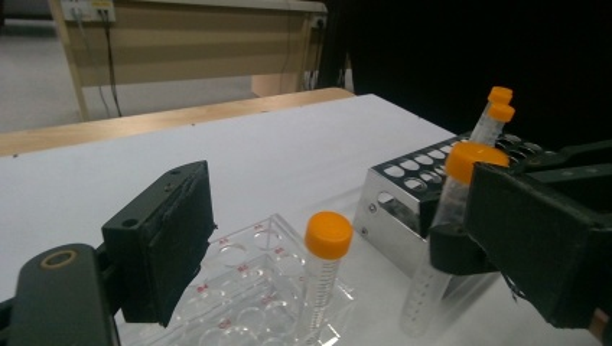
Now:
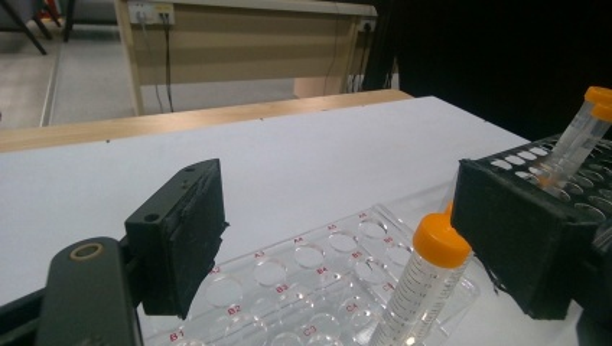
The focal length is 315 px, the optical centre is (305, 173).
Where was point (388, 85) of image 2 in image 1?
[342, 81]
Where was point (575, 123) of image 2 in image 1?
[481, 121]
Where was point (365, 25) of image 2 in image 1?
[318, 21]
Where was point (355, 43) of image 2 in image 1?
[309, 40]
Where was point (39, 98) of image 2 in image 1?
out of view
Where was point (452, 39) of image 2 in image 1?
[398, 36]
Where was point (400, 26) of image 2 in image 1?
[350, 23]
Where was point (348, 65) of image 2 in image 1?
[303, 62]
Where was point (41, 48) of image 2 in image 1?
out of view
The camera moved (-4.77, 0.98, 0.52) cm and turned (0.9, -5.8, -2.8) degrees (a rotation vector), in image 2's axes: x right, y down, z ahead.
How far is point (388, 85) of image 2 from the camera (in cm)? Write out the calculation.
In image 1: (342, 81)
Lens distortion: small
With the camera's turn undone = (342, 81) rotated by (-0.9, 5.8, 2.8) degrees = (379, 87)
Shift in x = 379 - 388 = -9 px, too small to triangulate
Depth by eye ≈ 164.2 cm
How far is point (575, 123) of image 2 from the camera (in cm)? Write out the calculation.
In image 1: (481, 121)
Lens distortion: small
With the camera's turn undone = (481, 121) rotated by (-0.9, 5.8, 2.8) degrees = (527, 133)
Shift in x = 527 - 575 = -48 px
Pixels from centre = 527 - 305 = 222 px
Depth = (focal length * move right - pixels from centre * move ahead) / shift = (315 * (-4.77) - 222 * 0.52) / (-48) = (-1502.55 - 115.44) / (-48) = -1617.99 / (-48) = 33.7 cm
